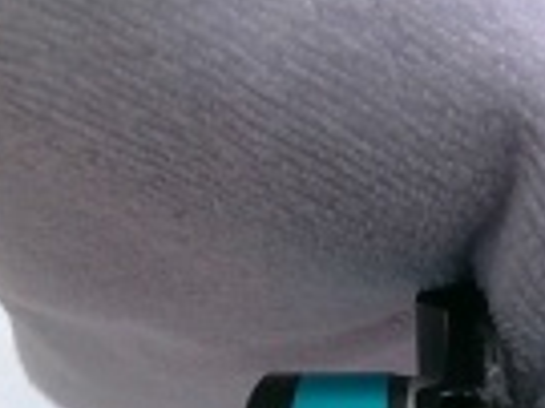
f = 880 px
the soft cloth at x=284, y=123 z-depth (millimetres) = 92
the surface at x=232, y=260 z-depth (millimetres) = 100
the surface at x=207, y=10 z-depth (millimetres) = 93
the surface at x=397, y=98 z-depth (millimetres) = 89
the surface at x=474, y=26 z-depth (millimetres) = 88
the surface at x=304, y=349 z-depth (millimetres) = 116
